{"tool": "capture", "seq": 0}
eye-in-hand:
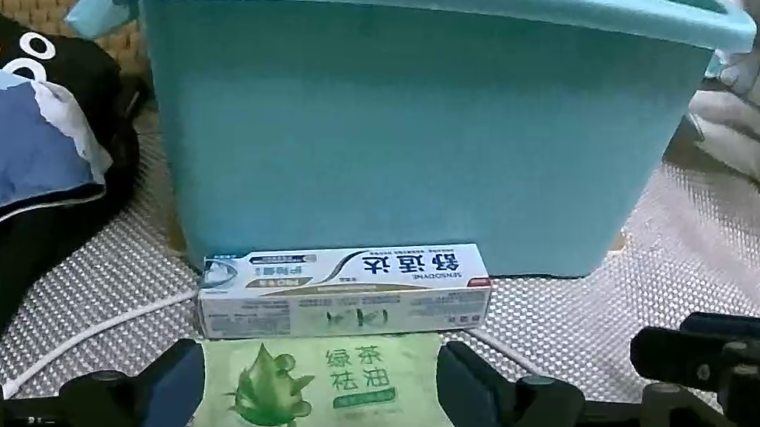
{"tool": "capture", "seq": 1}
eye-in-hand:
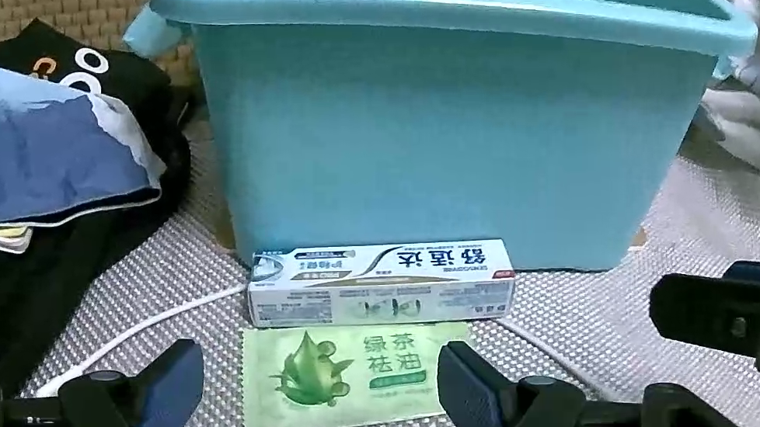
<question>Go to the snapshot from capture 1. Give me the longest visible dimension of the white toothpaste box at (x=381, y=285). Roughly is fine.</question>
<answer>121 mm</answer>
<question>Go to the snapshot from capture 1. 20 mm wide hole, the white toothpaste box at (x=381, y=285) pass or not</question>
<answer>no</answer>
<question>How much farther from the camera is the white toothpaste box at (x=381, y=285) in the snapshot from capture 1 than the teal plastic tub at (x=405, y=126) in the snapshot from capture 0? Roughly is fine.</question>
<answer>44 mm</answer>
